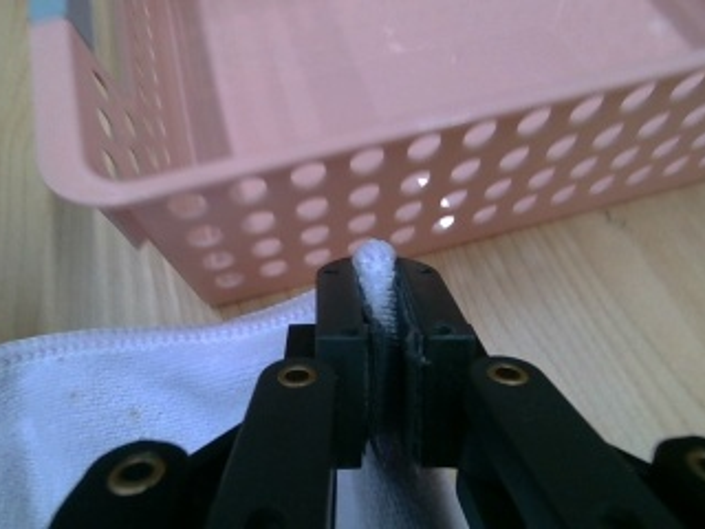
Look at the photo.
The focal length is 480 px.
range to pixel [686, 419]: 6.3 in
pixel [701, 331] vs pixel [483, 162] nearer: Pixel [483, 162]
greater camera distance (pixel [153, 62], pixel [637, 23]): Pixel [637, 23]
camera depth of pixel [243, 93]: 8.8 in
